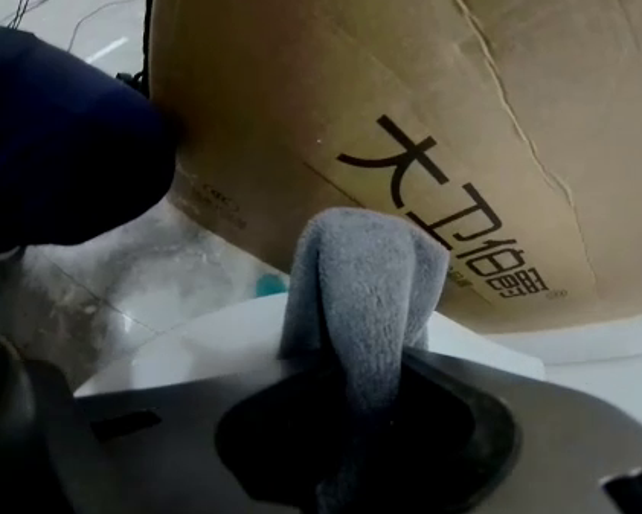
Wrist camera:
Camera distance of the grey cloth at (362, 289)? Give it in centimetres. Digits only. Answer: 9.4
Please estimate how far the grey cloth at (362, 289) lies from the point at (220, 46). Give it in centimetres. Digits only. Answer: 20.2
Depth check: which is nearer the camera, the point at (220, 46) or the point at (295, 148)? Answer: point at (220, 46)
Using depth, how far is the point at (388, 305) from the point at (295, 148)? Give it in centimetres. Digits only. Answer: 17.0
